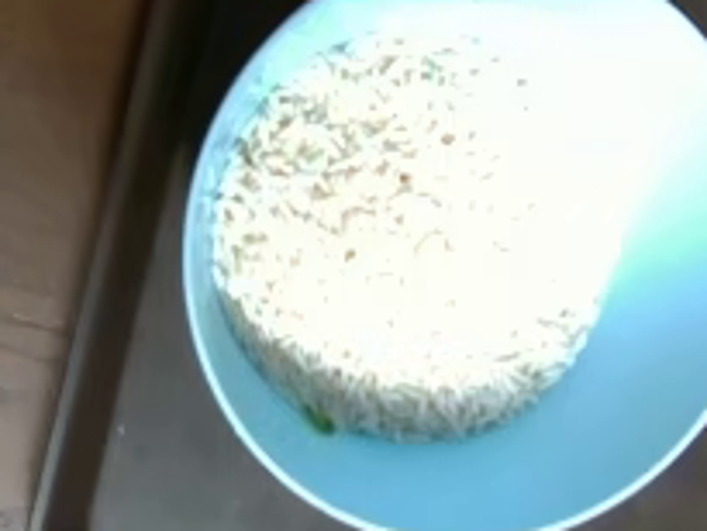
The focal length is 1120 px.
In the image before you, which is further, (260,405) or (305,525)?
(305,525)

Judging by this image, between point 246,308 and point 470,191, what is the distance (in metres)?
0.057

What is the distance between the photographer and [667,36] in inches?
9.00

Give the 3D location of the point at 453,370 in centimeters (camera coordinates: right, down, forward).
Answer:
(2.2, 2.4, 26.2)

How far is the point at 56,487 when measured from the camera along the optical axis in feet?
0.833

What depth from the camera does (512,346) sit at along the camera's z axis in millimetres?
266

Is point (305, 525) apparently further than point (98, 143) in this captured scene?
Yes

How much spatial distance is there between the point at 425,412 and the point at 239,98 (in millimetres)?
90

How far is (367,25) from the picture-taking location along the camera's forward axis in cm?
24.3

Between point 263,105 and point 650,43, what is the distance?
8.0 cm

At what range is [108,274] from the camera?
250 mm

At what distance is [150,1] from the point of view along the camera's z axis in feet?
0.811

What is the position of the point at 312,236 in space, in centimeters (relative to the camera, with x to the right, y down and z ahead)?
(-1.0, -0.6, 24.1)

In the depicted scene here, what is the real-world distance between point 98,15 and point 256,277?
6.8 cm

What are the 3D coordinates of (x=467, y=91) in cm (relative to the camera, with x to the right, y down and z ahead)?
(2.4, -3.9, 25.5)

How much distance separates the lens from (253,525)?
0.267m

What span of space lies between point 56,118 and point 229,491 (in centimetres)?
9.6

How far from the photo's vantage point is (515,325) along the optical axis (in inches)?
10.43

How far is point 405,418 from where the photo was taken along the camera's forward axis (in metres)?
0.260

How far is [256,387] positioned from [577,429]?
0.240 ft
